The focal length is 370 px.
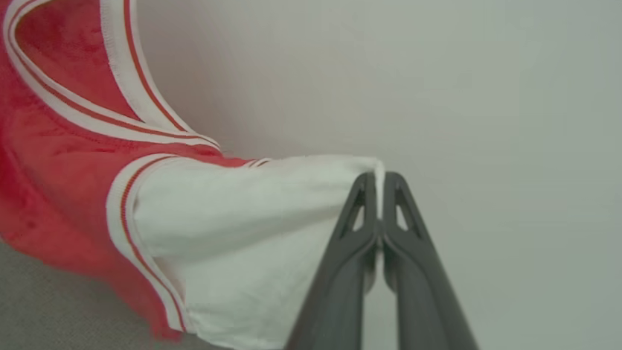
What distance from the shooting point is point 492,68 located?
248mm

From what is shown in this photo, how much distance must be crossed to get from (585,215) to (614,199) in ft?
0.082

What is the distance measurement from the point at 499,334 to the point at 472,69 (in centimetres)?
28.8

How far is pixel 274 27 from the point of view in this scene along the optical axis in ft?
1.035

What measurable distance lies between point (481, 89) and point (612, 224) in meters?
0.155

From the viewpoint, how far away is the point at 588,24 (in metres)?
0.206

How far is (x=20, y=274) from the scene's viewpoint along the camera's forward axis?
13.78 inches

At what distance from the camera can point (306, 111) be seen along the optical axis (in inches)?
13.49

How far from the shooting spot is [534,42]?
0.743 feet

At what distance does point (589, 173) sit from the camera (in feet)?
0.815

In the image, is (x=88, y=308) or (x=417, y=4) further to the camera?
(x=88, y=308)

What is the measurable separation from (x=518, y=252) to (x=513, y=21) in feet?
0.667

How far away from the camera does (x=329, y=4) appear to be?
0.283 metres

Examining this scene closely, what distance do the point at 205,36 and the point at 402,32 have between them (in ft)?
0.616

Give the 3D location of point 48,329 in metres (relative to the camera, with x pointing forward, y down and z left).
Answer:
(0.330, 0.125, 0.211)

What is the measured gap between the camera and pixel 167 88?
408mm

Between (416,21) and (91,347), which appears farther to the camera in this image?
(91,347)

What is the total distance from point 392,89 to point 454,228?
144 mm

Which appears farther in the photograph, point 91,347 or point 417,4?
point 91,347

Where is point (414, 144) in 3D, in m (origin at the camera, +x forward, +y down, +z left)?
(0.308, -0.027, -0.089)

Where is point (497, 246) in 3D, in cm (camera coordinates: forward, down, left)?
(31.7, 6.6, -17.2)
